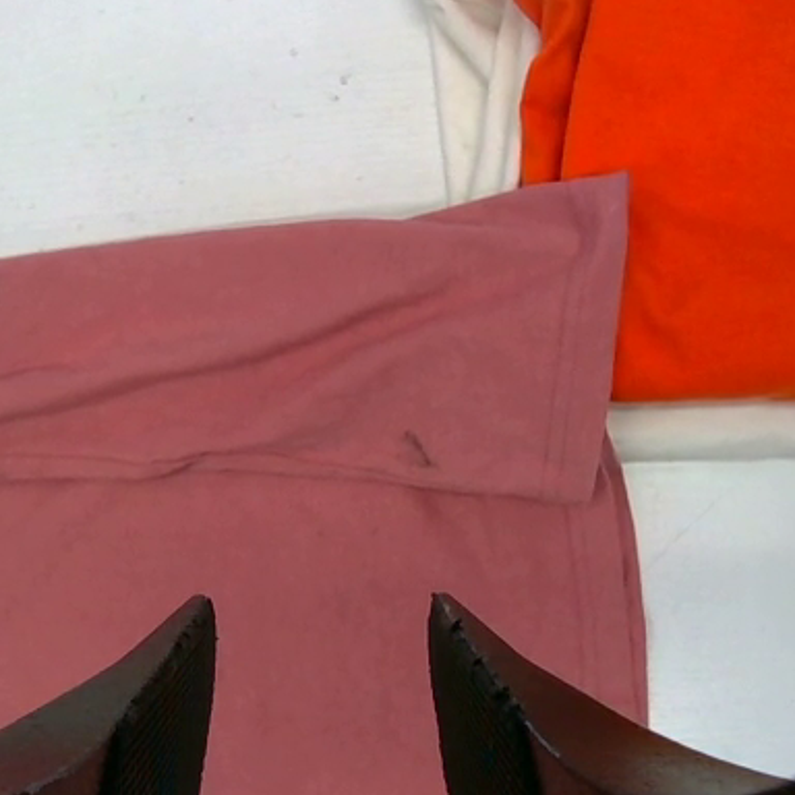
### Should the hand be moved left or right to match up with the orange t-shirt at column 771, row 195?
right

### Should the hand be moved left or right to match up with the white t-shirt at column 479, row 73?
right

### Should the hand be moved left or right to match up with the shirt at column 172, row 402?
left

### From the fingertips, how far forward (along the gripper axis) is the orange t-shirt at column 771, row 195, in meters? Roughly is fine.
approximately 0.19 meters

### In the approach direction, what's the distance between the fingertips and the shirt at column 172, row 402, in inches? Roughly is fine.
approximately 7 inches

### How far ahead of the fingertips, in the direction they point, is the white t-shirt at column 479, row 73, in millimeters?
approximately 275 millimeters

